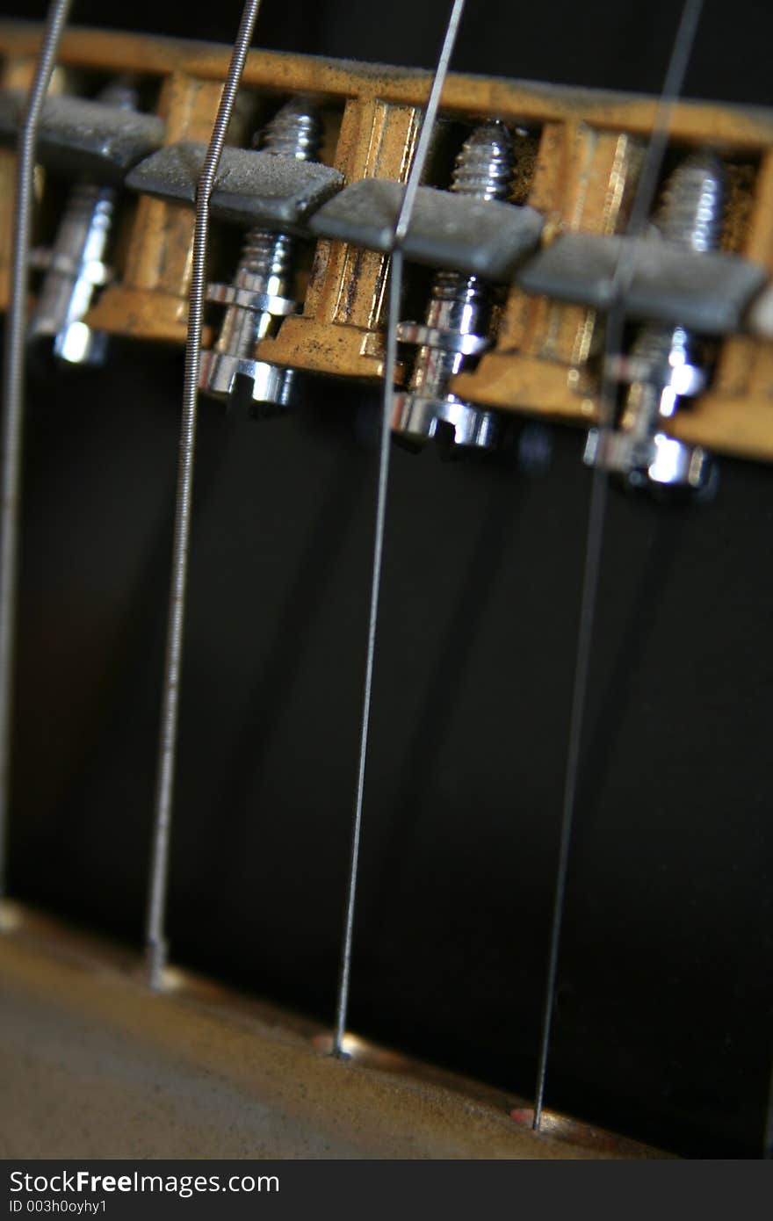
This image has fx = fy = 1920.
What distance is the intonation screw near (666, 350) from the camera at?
The intonation screw near (666, 350) sits about 8.5 cm away.

